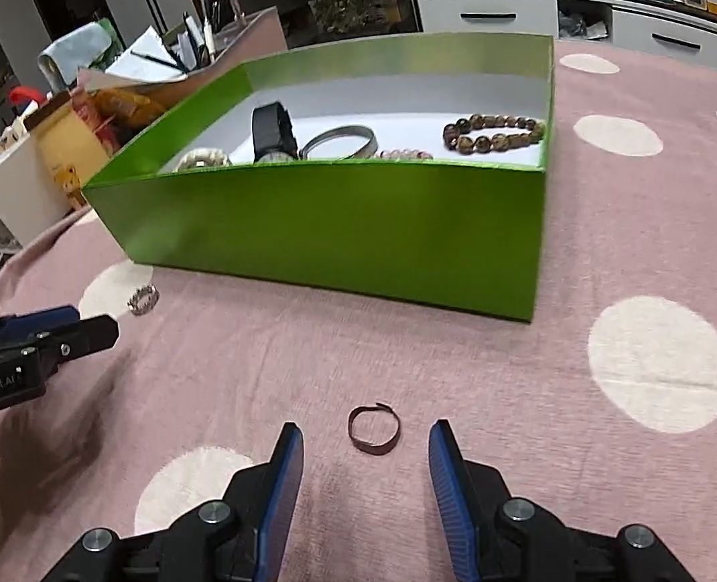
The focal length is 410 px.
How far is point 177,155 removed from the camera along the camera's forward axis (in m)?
0.302

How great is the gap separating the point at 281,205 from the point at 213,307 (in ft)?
0.272

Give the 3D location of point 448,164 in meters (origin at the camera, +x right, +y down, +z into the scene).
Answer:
(0.028, -0.041, 0.125)

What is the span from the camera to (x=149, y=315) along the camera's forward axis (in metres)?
0.232

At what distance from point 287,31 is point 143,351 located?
377.2 centimetres

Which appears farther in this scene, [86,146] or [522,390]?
[86,146]

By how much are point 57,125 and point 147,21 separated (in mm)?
2794

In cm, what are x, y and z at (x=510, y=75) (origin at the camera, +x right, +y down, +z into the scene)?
(11.1, -16.4, 26.4)

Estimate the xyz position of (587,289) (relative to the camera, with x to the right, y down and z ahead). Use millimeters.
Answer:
(105, -3, 170)

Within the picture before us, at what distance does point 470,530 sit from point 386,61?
1.062 feet

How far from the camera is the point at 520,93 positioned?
0.271m

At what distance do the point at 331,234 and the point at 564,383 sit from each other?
4.43 inches

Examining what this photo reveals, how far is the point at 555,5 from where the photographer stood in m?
1.253

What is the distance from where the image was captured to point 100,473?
161mm

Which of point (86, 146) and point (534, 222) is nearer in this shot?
point (534, 222)

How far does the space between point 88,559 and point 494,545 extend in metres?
0.081

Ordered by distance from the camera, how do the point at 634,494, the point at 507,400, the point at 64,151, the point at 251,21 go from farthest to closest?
the point at 251,21 > the point at 64,151 > the point at 507,400 > the point at 634,494

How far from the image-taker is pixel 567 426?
0.131 metres

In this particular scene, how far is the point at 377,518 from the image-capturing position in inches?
4.97

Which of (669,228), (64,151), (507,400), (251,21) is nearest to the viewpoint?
(507,400)

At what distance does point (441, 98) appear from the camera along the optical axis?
0.994ft

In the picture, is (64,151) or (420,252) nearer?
(420,252)

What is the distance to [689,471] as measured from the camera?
0.338ft
